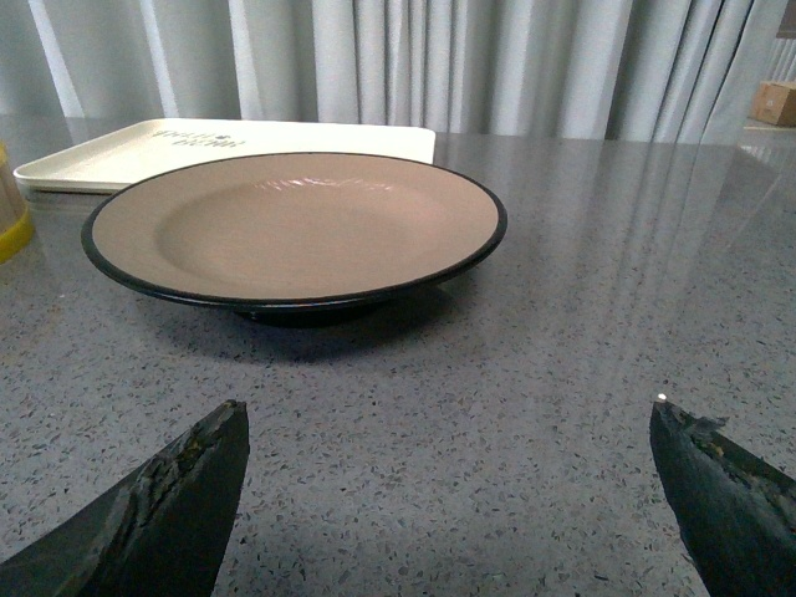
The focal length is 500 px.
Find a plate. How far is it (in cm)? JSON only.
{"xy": [292, 223], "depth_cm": 32.7}
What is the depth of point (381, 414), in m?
0.207
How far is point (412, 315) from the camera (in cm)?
27.5
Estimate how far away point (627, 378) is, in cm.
23.1
